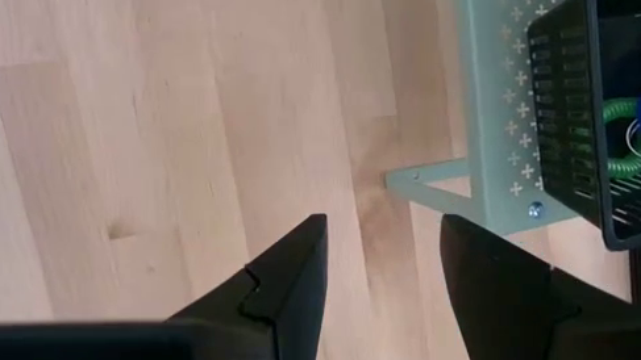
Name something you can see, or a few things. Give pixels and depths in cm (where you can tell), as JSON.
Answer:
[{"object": "pale green stand", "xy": [490, 83], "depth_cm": 20.2}, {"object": "green ring", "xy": [616, 137]}, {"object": "table", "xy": [128, 83], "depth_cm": 31.0}]

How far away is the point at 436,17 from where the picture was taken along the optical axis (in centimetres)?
35.2

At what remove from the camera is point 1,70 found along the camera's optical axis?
0.293 meters

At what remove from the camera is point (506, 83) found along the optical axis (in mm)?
205

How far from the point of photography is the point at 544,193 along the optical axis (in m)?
0.218

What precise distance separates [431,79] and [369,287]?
0.616 feet

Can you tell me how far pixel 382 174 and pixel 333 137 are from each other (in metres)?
0.053

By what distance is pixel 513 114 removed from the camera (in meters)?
0.208

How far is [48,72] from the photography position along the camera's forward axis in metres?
0.298

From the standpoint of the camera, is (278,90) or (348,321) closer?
(278,90)

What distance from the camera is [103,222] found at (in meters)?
0.319

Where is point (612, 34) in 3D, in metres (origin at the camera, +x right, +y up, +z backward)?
(0.158, 0.079, -0.216)

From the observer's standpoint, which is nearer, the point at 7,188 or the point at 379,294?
the point at 7,188

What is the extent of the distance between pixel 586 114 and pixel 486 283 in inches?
4.81

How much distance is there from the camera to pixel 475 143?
0.210 m

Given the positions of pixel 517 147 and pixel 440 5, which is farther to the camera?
pixel 440 5

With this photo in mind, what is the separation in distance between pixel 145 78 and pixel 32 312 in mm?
184

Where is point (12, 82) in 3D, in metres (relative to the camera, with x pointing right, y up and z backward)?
(-0.205, 0.066, -0.295)
